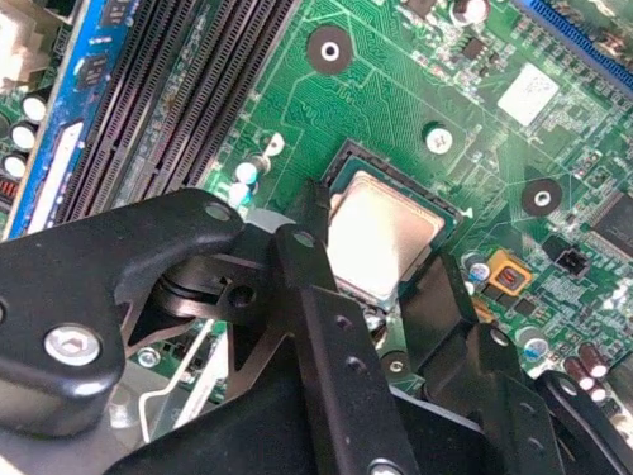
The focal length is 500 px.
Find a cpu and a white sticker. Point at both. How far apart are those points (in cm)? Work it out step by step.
Cpu: pixel (381, 234), depth ≈ 14.9 cm
White sticker: pixel (527, 95), depth ≈ 13.5 cm
Gap in the image plane ≈ 5.3 cm
Depth gap = 14.9 - 13.5 = 1.4 cm
Straight-line distance = √(gap in the image plane² + depth gap²) = √(5.3² + 1.4²) = 5.5 cm
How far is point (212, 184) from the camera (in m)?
0.149
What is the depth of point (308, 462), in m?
0.070
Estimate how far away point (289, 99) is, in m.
0.136
